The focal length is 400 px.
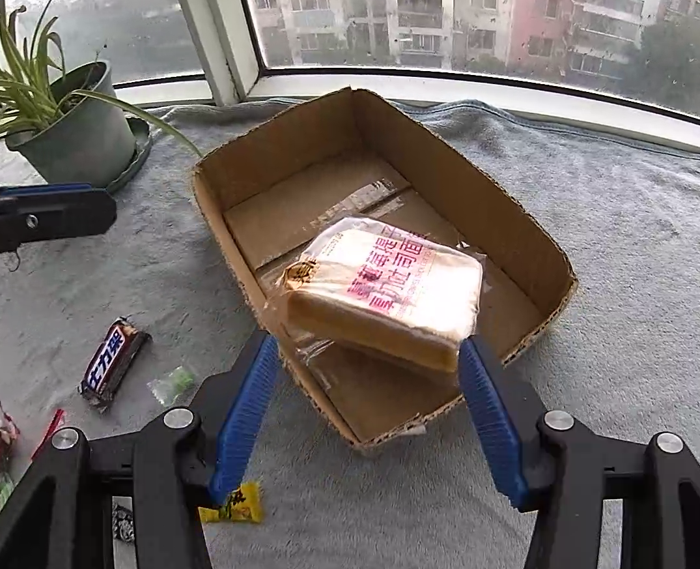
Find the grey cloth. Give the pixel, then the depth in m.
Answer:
(687, 283), 0.255 m

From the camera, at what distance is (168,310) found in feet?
1.005

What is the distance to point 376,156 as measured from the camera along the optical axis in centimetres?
35.8

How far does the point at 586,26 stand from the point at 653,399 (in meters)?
0.352

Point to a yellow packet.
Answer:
(235, 506)

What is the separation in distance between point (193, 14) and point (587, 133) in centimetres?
43.2

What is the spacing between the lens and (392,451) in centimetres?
23.5

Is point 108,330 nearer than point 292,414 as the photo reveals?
No

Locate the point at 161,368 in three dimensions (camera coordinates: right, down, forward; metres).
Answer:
(-0.145, 0.068, 0.281)

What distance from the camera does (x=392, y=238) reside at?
0.253 meters

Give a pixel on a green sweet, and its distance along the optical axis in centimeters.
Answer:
(173,384), 26.5 centimeters

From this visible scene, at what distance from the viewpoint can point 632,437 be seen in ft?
0.686

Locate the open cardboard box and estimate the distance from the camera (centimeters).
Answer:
[518, 212], 24.1 centimeters

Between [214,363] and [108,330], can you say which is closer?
[214,363]

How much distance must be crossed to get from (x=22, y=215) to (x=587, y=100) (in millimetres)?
487

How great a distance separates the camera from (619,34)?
11.13 inches

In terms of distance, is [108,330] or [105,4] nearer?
[108,330]

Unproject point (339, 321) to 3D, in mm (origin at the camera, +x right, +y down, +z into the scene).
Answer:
(-6, 21, 223)

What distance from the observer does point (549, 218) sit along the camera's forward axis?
30.7 cm

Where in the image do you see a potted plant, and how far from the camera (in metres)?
(73, 140), 0.321 metres

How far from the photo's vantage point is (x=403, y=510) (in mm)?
215

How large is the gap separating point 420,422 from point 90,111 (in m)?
0.405
